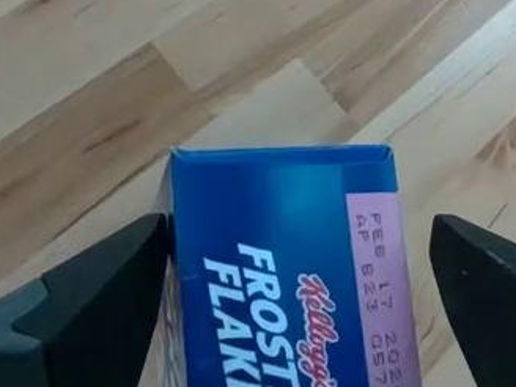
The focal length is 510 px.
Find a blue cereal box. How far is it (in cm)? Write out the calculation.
Position in the image: (290, 316)
Opposite edges: (172, 287), (409, 287)
Apparent size = 409 - 172 = 237 px
Real size ≈ 4.2 cm
Distance from the camera = focal length * real size / apparent size = 510 * 4.2 / 237 = 9.0 cm
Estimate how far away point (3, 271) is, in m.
0.190
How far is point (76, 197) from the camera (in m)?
0.201
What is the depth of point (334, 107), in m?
0.233
